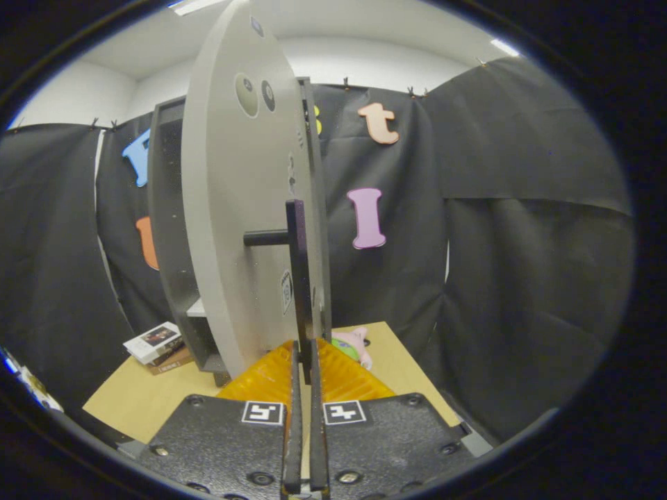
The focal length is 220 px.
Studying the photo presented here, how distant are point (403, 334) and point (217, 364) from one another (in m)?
0.94

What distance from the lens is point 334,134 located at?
34.80 inches

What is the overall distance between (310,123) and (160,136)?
1.292 ft

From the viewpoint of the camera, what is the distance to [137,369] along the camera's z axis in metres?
0.48

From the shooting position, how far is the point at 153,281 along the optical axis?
815 mm

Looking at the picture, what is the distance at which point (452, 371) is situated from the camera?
3.046 feet

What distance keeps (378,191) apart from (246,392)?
978mm

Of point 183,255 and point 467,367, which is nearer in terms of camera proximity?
point 183,255

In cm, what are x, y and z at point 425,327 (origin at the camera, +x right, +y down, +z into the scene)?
(52.7, 48.3, 110.0)

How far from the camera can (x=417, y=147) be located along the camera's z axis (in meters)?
0.94

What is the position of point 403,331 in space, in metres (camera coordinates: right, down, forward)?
(0.390, 0.496, 1.091)

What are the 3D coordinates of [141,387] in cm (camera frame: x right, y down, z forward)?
(-64.3, 56.8, 39.5)

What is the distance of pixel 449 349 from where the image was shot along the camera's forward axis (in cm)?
99.0

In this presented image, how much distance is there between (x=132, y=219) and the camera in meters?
0.77

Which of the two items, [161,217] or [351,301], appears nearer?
[161,217]

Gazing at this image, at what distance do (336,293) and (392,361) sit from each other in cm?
43.5

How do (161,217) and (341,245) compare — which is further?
(341,245)

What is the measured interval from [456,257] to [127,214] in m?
1.67

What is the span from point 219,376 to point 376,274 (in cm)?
81.1

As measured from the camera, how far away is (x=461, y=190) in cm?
84.2

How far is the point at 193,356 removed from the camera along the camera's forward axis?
457 mm
